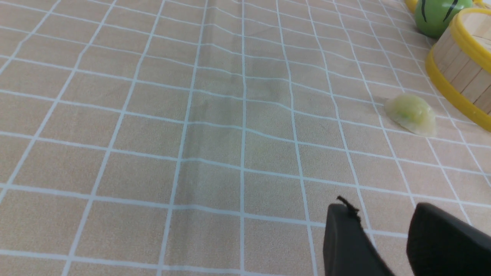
To approach the green dumpling, should a gripper at the image's centre head right or left in the picture?
Answer: right
I want a half-size crop that excludes the steamer. Which half do I discard, right or left?
Answer: right
